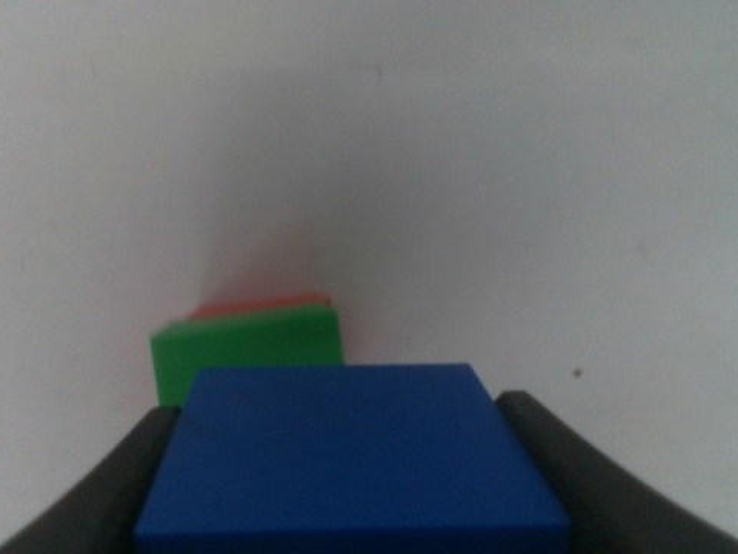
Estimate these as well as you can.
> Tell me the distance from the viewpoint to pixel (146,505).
Depth: 3.6 in.
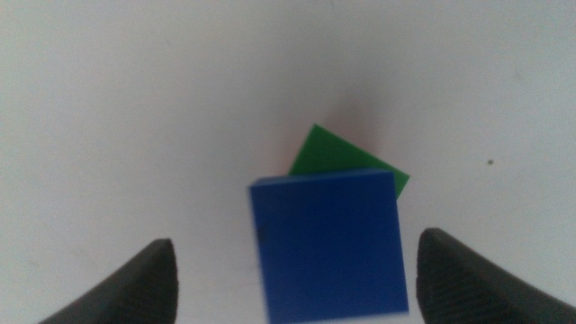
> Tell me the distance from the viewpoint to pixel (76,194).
Depth: 11.3 in.
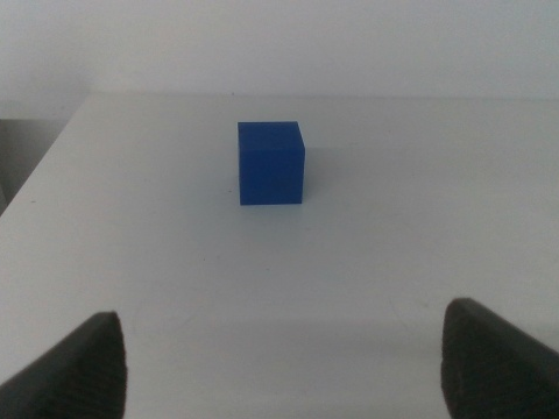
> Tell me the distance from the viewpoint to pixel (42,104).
Depth: 24.8 in.
